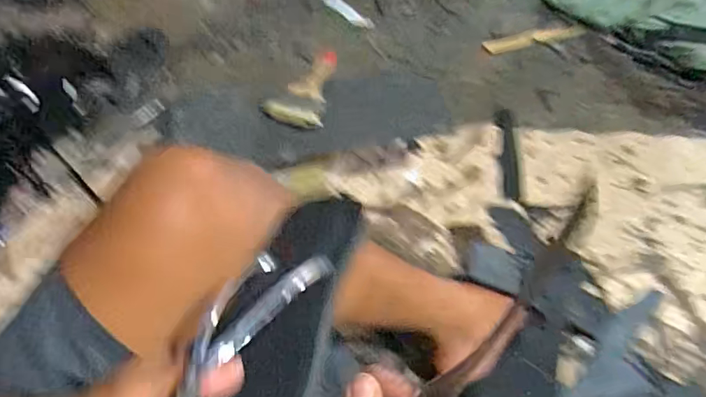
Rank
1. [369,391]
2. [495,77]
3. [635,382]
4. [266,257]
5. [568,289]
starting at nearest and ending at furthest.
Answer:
1. [369,391]
2. [266,257]
3. [635,382]
4. [568,289]
5. [495,77]

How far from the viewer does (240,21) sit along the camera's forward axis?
123.7cm

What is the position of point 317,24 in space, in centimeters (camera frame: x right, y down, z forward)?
(-8.6, -42.2, 122.1)

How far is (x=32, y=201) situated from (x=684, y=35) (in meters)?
1.331

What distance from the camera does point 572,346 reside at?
0.647 meters

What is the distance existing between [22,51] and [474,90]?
3.102 ft

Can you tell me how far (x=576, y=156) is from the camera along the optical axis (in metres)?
0.882

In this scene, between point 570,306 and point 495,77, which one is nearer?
point 570,306

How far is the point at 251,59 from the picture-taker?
108.2cm

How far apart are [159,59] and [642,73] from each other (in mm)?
994

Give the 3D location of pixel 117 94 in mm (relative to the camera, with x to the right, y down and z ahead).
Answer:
(-448, -198, 958)

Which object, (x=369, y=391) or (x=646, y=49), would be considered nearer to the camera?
(x=369, y=391)

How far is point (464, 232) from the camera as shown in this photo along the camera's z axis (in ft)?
2.532

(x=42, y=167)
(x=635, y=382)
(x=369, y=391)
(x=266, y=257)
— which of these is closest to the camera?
(x=369, y=391)

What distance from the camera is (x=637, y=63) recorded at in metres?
1.081

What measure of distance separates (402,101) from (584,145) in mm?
383

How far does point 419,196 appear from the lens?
817 millimetres

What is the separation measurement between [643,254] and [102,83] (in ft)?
3.284

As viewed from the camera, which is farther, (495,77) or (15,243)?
(495,77)

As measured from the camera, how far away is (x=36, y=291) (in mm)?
343

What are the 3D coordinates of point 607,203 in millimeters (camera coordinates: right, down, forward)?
(412, 7, 814)

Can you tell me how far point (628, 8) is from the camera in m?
1.163

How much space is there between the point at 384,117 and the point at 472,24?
31.5cm
